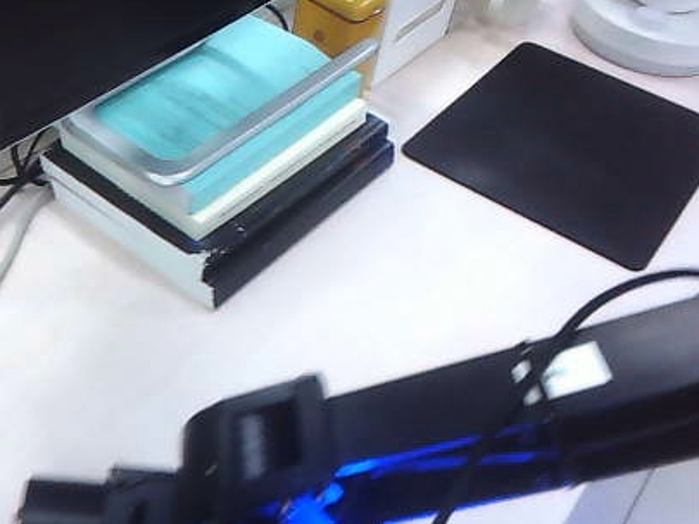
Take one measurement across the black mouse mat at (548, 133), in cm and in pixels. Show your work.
True size ≈ 27.1 cm
Edges: (464, 91), (688, 203)
Size in pixels = √((688 - 464)² + (203 - 91)²) = 250 px
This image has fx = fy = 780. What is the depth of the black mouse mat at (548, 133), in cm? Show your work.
Distance from the camera = focal length · true size / size in pixels = 780 · 27.1 / 250 = 84.6 cm
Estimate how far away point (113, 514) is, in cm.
32.0
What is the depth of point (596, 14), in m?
0.993
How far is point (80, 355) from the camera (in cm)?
64.8
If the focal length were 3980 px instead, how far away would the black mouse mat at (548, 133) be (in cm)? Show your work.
Distance from the camera = focal length · true size / size in pixels = 3980 · 27.1 / 250 = 431.4 cm
